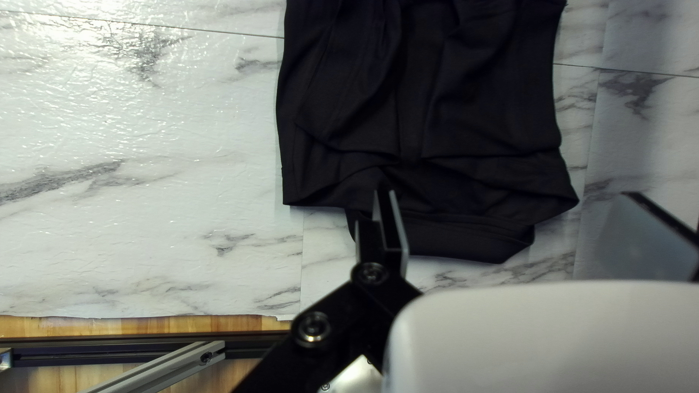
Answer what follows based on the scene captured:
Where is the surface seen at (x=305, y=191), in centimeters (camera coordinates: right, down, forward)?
(-3.0, -0.7, 36.1)

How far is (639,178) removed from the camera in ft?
1.42

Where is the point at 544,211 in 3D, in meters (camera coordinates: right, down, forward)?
(0.208, 0.013, 0.387)

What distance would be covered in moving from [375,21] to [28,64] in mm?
305

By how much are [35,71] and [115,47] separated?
0.229 ft

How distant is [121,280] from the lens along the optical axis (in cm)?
36.6

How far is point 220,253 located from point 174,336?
3.81 inches

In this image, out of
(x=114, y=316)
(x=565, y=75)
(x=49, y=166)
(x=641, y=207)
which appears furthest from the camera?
(x=565, y=75)

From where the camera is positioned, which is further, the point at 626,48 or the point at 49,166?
the point at 626,48

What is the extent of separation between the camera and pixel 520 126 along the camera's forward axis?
380 mm

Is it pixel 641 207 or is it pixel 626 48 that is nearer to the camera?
pixel 641 207

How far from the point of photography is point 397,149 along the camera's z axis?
0.37 m

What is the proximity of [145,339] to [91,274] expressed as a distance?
81 mm

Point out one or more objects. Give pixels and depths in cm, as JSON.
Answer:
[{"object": "t-shirt", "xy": [430, 131], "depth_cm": 36.8}]

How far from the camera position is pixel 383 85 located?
1.171ft

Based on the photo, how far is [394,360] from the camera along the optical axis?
0.233 ft

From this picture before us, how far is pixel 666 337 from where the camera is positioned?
0.07m

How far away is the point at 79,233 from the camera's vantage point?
35.5 cm
